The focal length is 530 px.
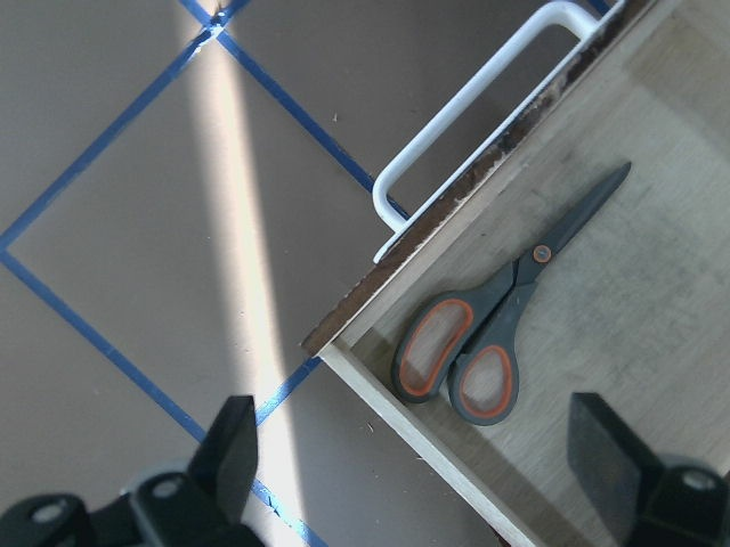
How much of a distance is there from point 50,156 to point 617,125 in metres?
0.402

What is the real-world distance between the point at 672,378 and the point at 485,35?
28.9 centimetres

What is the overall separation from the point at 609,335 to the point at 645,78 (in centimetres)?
16.0

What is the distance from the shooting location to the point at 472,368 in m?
0.314

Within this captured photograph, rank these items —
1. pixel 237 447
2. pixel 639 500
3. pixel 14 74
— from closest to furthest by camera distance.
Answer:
1. pixel 639 500
2. pixel 237 447
3. pixel 14 74

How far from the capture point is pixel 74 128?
404 millimetres

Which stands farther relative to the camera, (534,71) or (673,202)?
(534,71)

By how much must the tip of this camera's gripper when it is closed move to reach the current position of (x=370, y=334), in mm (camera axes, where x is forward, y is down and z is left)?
(160, -1, 14)

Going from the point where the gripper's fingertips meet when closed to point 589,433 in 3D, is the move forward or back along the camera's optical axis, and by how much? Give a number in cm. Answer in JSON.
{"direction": "back", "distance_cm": 2.9}

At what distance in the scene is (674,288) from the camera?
1.053ft

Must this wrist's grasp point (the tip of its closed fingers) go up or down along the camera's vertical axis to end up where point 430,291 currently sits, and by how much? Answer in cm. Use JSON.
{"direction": "up", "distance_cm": 2.7}

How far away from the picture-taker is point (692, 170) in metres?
0.325

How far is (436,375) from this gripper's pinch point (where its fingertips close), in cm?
16.0

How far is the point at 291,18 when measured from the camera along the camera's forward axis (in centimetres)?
41.3

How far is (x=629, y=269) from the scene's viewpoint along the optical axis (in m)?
0.322

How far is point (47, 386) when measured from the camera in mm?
410

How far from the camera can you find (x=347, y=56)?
41.7cm

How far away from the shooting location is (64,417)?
41.2 cm

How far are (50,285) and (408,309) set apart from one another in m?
0.282

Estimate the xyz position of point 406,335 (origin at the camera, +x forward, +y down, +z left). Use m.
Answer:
(0.318, 0.038, -0.019)

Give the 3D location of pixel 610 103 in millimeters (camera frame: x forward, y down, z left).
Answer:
(327, -104, -146)

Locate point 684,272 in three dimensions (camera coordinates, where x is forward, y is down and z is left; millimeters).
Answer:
(321, 1, -188)

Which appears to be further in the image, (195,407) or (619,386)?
(195,407)

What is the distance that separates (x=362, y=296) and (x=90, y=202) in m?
0.268

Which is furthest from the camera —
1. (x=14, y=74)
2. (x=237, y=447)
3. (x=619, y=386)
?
(x=14, y=74)

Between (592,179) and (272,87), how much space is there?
9.69 inches
